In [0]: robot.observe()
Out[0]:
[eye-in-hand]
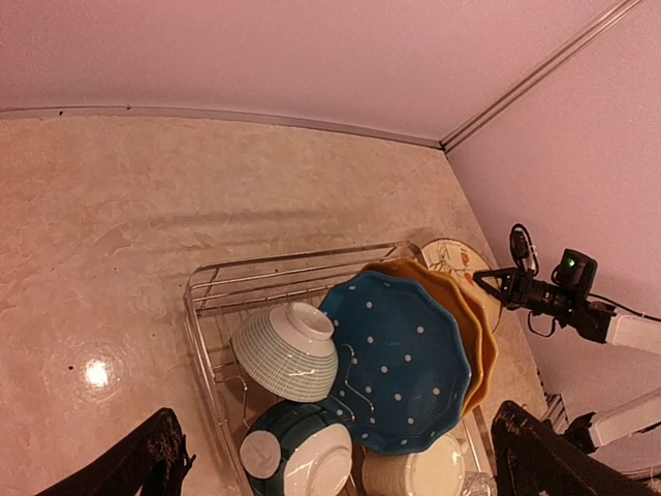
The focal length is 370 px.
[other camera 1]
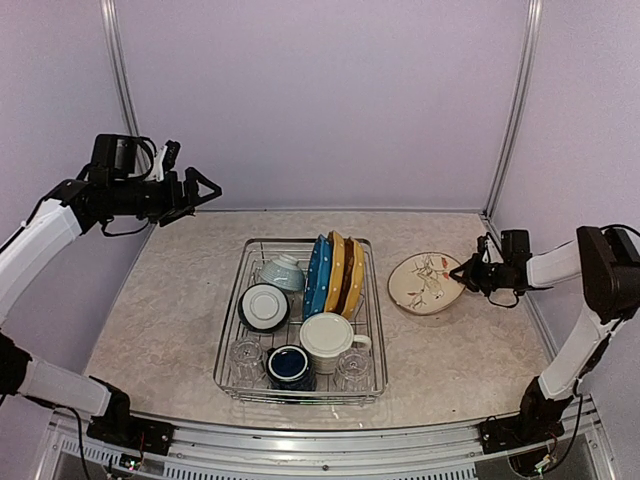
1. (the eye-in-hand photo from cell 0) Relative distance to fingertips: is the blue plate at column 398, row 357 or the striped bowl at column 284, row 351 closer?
the striped bowl
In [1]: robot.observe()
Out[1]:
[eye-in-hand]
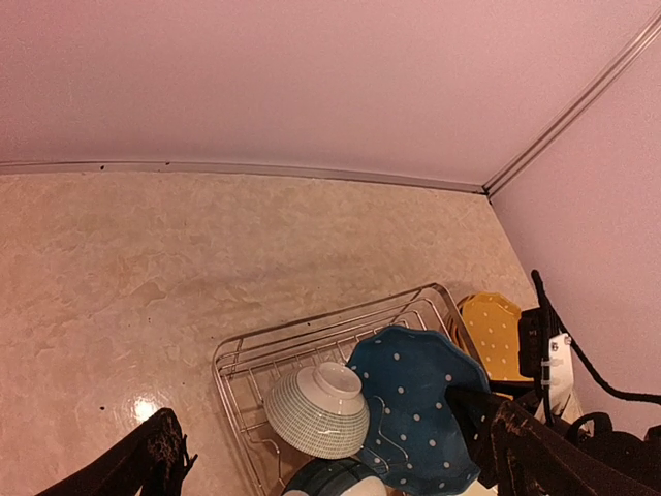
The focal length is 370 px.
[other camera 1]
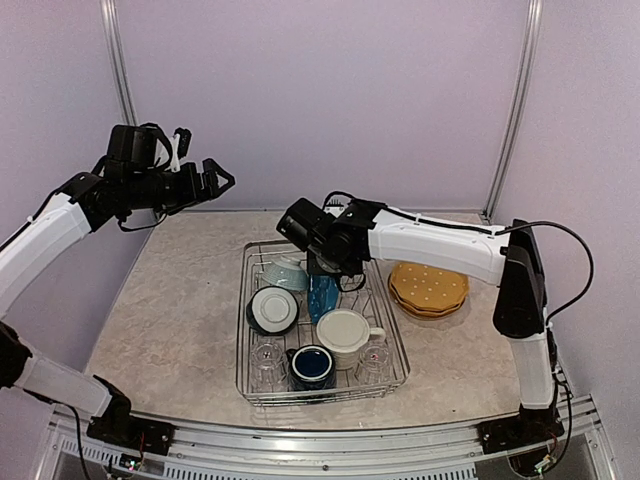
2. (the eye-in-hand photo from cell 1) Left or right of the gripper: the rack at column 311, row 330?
left
